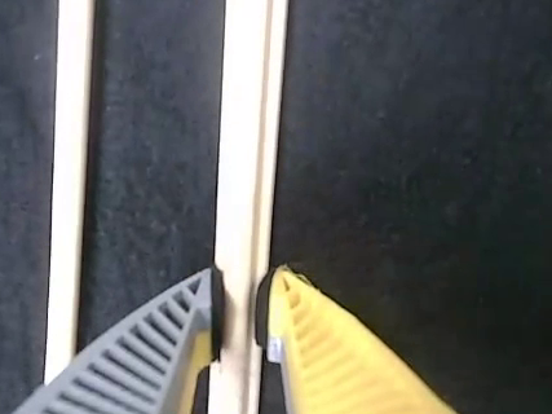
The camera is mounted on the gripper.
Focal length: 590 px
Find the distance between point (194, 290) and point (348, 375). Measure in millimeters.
44 mm.
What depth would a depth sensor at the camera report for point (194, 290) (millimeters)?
130 mm.
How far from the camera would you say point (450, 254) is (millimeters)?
148 mm.
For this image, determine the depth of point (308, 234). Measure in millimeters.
144 mm.
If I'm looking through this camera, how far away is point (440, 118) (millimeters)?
137 mm.
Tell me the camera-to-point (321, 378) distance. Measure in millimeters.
100 mm.
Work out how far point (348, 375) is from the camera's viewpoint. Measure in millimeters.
100 mm.
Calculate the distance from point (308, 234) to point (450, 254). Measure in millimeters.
36 mm.
